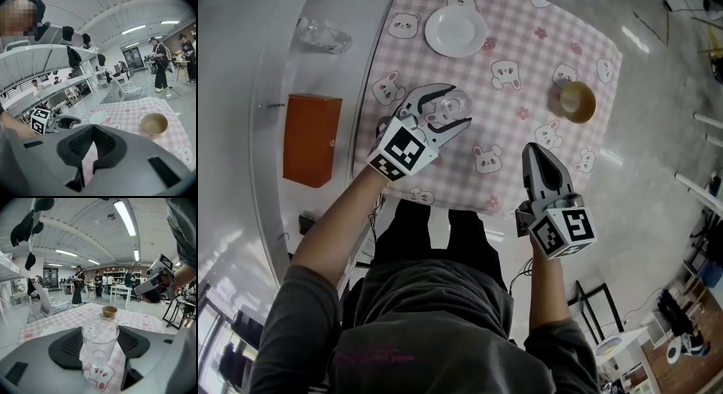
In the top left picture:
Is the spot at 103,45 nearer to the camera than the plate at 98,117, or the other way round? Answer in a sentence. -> When the plate at 98,117 and the spot at 103,45 are compared by distance to the camera, the closer is the plate at 98,117.
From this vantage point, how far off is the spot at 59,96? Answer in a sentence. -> The spot at 59,96 is at a depth of 99.1 cm.
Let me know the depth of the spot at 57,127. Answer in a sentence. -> The distance between the camera and the spot at 57,127 comes out to 17.6 cm.
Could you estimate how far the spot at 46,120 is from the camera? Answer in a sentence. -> The distance from the camera to the spot at 46,120 is 15.6 cm.
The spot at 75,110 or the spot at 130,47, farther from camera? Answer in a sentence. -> For the spot at 75,110 versus the spot at 130,47, the deeper object is the spot at 130,47.
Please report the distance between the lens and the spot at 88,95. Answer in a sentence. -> In camera coordinates, the spot at 88,95 has a depth of 142.9 cm.
